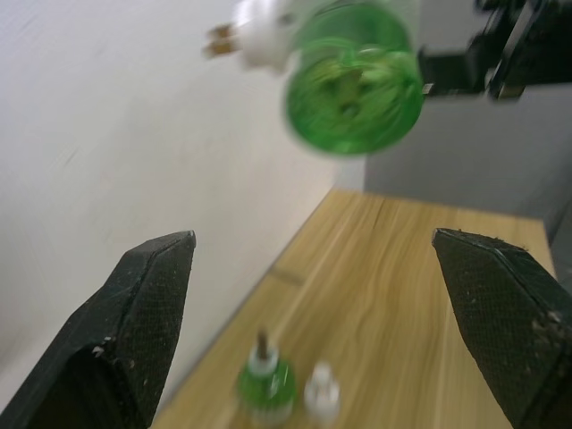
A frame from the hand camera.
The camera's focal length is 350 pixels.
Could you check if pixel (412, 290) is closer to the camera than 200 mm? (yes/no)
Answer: no
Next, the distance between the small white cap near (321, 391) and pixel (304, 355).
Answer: I get 44 mm.
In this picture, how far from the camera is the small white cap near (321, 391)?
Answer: The small white cap near (321, 391) sits about 288 mm away.
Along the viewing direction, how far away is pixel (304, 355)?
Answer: 328 mm from the camera.
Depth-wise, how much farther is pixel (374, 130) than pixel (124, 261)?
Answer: Around 38 mm, I think.
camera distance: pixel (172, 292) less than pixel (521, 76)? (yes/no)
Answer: yes
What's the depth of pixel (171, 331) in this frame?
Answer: 77 mm, roughly.
